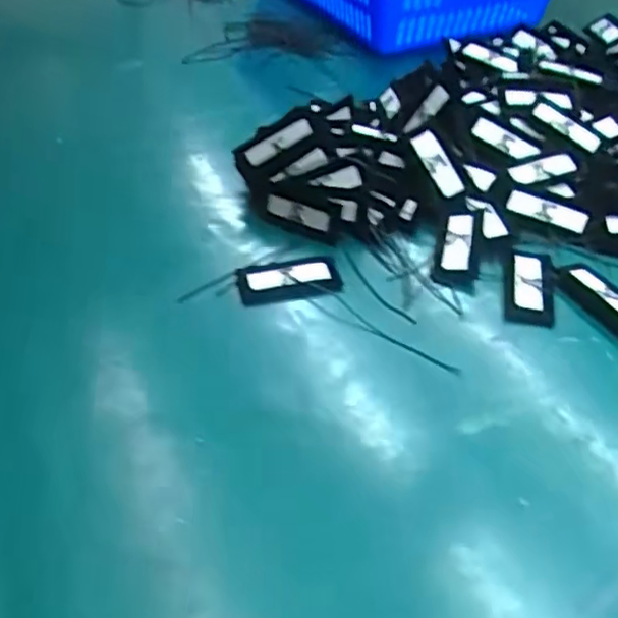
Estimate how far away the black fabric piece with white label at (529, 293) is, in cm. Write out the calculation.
Opposite edges: (528, 252), (528, 325)
True span ≈ 5.1 cm
Span in the image = 325 − 252 = 73 px
Focal length ≈ 660 px
Distance = focal length × true span / span in the image = 660 × 5.1 / 73 = 46.1 cm
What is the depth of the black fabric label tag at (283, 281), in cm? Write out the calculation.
Opposite edges: (237, 287), (338, 272)
True span ≈ 7.3 cm
Span in the image = √((338 − 237)² + (287 − 272)²) = 102 px
Distance = focal length × true span / span in the image = 660 × 7.3 / 102 = 47.2 cm
